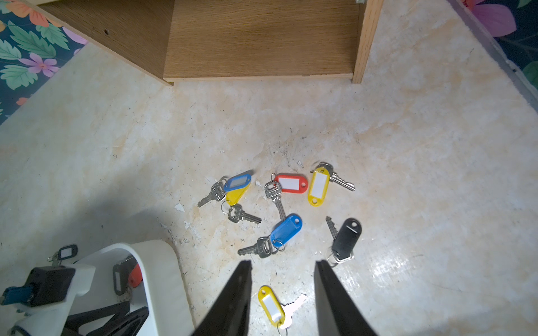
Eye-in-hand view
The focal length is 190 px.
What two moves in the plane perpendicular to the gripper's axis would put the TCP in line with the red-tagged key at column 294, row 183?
Right 2.6 centimetres; down 4.9 centimetres

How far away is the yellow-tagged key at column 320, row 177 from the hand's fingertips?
Approx. 16.7 centimetres

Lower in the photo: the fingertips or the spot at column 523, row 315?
The spot at column 523, row 315

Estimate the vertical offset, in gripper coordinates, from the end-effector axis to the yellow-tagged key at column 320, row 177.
Down 3.7 centimetres

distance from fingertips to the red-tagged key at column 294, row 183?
Approx. 16.8 centimetres

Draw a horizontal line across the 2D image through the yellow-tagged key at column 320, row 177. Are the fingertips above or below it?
Below

